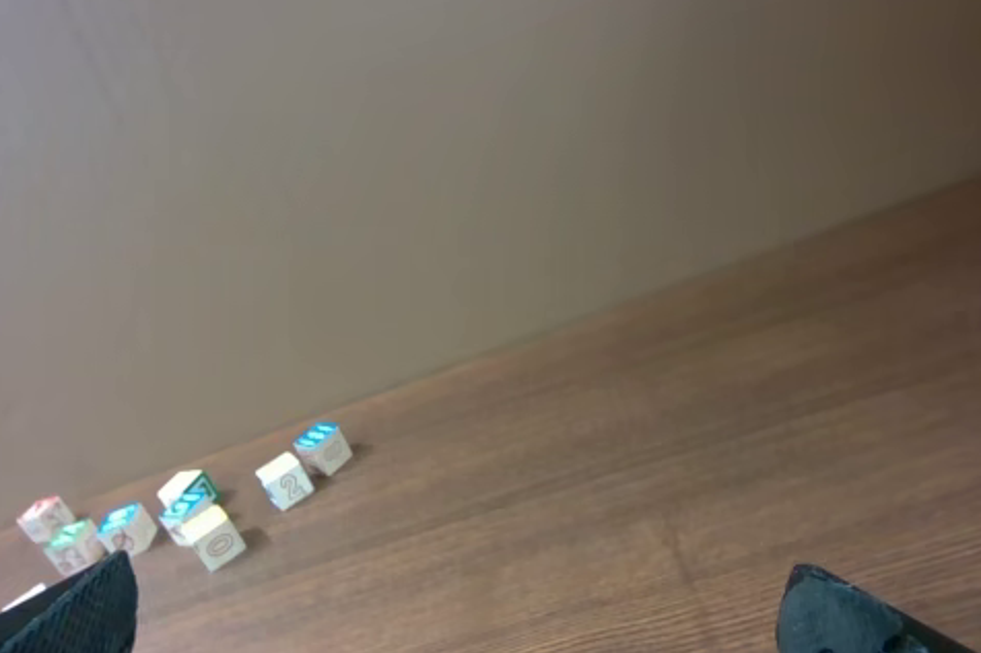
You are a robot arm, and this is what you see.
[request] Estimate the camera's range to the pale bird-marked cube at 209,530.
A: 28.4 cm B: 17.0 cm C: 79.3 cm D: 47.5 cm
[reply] D
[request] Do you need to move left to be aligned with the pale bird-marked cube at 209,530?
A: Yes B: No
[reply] A
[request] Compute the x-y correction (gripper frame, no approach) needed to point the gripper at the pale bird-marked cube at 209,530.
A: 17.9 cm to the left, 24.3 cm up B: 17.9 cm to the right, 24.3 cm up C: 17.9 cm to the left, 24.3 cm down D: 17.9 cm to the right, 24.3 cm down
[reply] C
